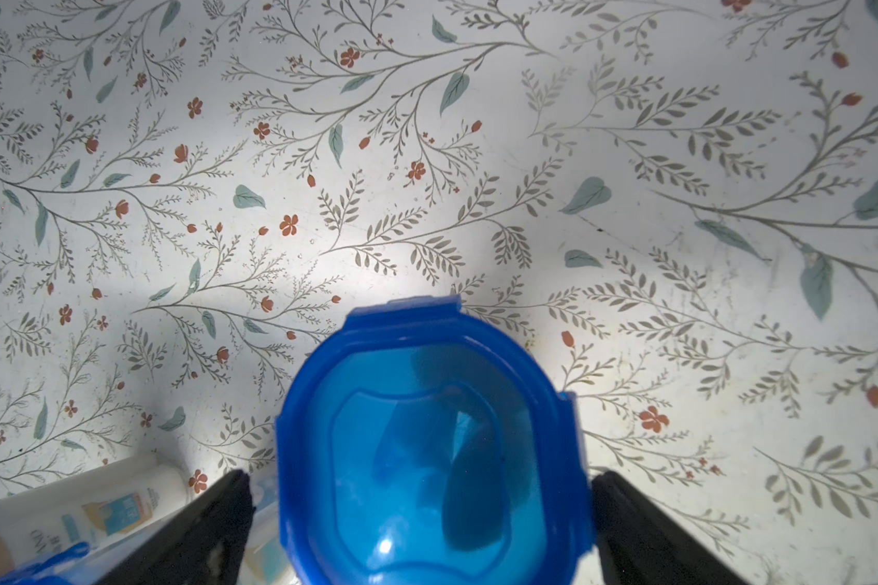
The fingertips would draw even with the labelled cream bottle at (121,507) after a forward move of 0.081 m.
The forward offset of the toiletry kits at (51,525) from the gripper's fingertips along the gripper's axis is 0.056 m.
For a straight-on approach to the labelled cream bottle at (121,507), shift the end effector 0.200 m left and 0.132 m down.
The toiletry kits at (51,525) are positioned to the gripper's left.
